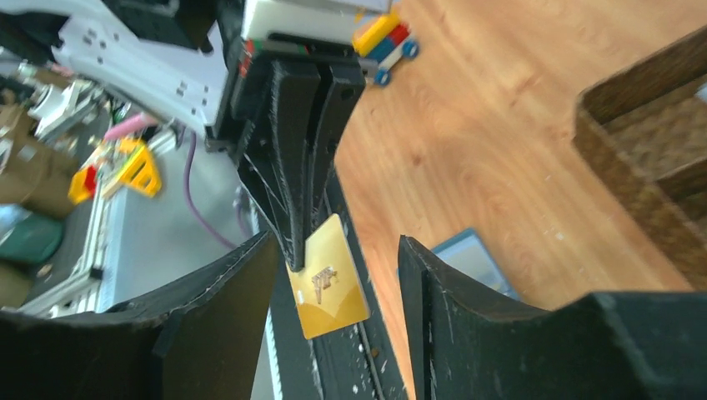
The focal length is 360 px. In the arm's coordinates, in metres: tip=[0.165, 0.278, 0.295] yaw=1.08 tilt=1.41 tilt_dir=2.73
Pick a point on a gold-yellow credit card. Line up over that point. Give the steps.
Gold-yellow credit card: pixel (328, 287)
Spot straight below the gripper: (464, 337)
Error right in the image ~ -0.030 m
Error up in the image ~ -0.003 m
Image right, in the arm's axes = (cos(yaw), sin(yaw)) = (cos(1.08), sin(1.08)) = (0.471, 0.882)
Image up, in the arm's axes = (-sin(yaw), cos(yaw)) = (-0.882, 0.471)
Move = error right * image right + error up * image up = -0.030 * (0.471, 0.882) + (-0.003) * (-0.882, 0.471) = (-0.011, -0.028) m
New position = tip + move = (0.165, 0.278) + (-0.011, -0.028) = (0.154, 0.250) m
Length of the move = sqrt((-0.011)**2 + (-0.028)**2) = 0.030 m
Already lined up (within 0.02 m)? 0.030 >= 0.02, so no
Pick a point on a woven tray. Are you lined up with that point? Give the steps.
Woven tray: pixel (641, 112)
Spot straight below the gripper: (464, 337)
Error right in the image ~ 0.222 m
Error up in the image ~ 0.210 m
Image right, in the arm's axes = (cos(yaw), sin(yaw)) = (cos(1.08), sin(1.08)) = (0.471, 0.882)
Image up, in the arm's axes = (-sin(yaw), cos(yaw)) = (-0.882, 0.471)
Move = error right * image right + error up * image up = 0.222 * (0.471, 0.882) + 0.210 * (-0.882, 0.471) = (-0.081, 0.295) m
New position = tip + move = (0.165, 0.278) + (-0.081, 0.295) = (0.084, 0.573) m
Length of the move = sqrt((-0.081)**2 + 0.295**2) = 0.306 m
Lined up (within 0.02 m)? 0.306 >= 0.02, so no
